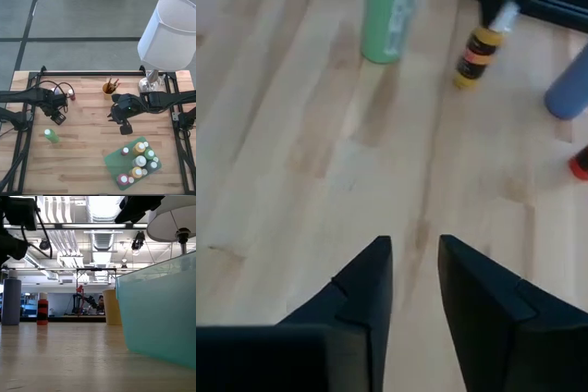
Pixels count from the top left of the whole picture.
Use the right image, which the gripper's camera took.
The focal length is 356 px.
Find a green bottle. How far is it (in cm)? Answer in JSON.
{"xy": [389, 32], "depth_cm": 38.0}
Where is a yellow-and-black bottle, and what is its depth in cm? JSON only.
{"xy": [480, 52], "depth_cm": 37.5}
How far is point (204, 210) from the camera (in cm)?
31.8
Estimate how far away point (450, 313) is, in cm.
9.6
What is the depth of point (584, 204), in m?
0.386
